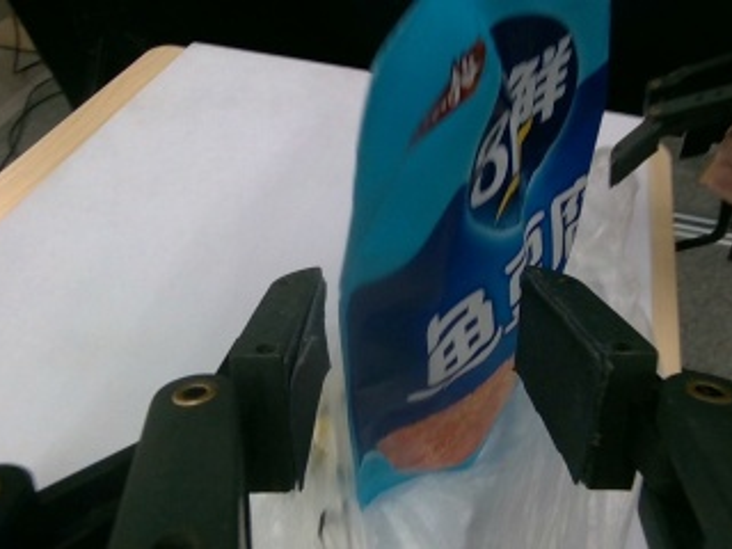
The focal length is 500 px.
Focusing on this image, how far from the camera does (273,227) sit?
397 mm

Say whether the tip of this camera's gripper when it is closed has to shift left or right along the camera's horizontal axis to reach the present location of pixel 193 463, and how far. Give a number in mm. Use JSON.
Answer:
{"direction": "left", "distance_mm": 31}

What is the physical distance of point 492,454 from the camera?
284 mm

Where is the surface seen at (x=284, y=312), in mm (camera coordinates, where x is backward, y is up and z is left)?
(-87, -7, 14)

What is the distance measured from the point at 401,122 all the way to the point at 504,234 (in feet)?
0.211

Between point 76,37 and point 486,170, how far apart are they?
151.4 centimetres

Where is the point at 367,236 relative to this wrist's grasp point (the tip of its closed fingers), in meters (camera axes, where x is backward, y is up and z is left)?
(-0.013, 0.017, 0.011)

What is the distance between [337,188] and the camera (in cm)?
42.4

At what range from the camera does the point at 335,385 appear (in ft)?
1.005

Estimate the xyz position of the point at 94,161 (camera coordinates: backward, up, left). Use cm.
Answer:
(-44.5, 10.1, 24.2)

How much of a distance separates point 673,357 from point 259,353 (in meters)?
0.352

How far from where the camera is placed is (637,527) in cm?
26.4

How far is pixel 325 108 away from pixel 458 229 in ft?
1.271

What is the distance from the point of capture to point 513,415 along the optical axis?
11.73 inches

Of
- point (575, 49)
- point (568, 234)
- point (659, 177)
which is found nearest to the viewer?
point (575, 49)

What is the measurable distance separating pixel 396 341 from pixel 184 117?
41.8cm

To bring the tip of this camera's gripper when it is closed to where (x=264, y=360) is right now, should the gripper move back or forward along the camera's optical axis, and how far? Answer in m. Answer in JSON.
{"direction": "back", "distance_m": 0.041}

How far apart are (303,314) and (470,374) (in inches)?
4.68

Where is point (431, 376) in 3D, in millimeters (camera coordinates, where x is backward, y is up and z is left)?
(-171, -35, -23)

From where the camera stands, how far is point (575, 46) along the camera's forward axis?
0.149 m

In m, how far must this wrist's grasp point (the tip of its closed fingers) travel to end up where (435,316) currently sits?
0.045

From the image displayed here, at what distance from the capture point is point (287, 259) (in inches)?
14.81

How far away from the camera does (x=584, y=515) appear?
26.7 centimetres

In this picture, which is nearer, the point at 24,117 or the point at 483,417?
the point at 483,417

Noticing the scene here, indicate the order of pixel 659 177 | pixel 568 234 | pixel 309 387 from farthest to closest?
pixel 659 177, pixel 568 234, pixel 309 387

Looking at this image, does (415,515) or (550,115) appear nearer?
(550,115)

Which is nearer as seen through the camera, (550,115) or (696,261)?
(550,115)
